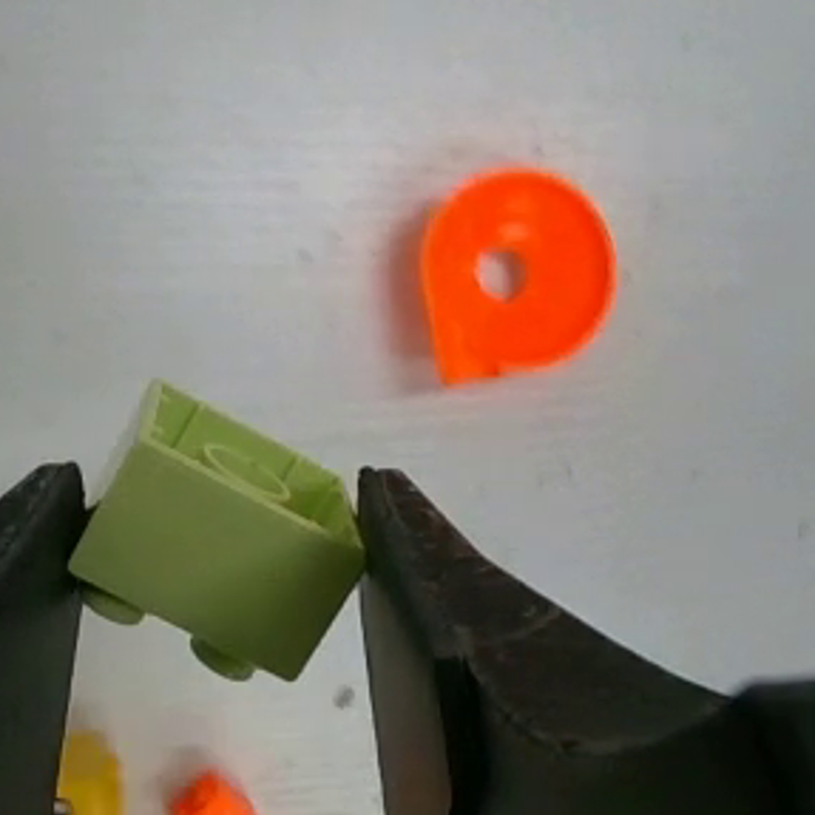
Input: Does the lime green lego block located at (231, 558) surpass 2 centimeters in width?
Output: Yes
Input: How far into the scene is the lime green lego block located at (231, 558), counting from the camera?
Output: 133 millimeters
